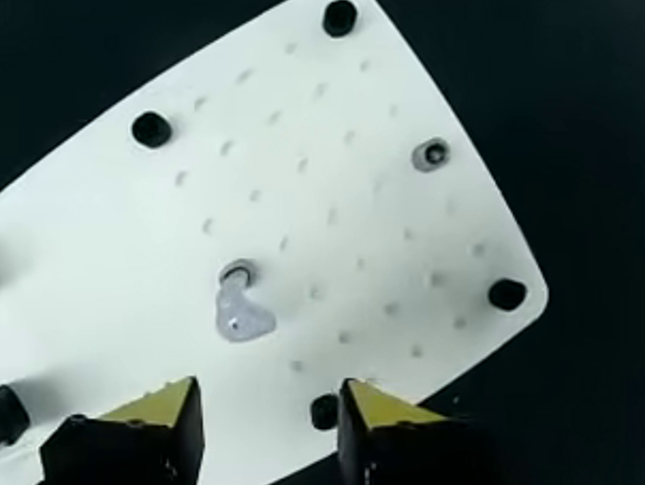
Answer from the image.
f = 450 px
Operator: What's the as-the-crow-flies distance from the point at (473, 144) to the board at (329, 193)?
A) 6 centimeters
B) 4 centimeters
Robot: A
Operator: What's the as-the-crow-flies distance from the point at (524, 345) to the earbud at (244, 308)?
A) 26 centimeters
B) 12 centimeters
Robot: B
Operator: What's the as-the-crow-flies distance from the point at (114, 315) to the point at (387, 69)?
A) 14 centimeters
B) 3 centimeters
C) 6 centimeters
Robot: A
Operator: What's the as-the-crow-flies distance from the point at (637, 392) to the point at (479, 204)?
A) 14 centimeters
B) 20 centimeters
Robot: A
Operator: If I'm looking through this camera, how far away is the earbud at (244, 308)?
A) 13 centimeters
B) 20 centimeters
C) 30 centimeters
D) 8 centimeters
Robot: A
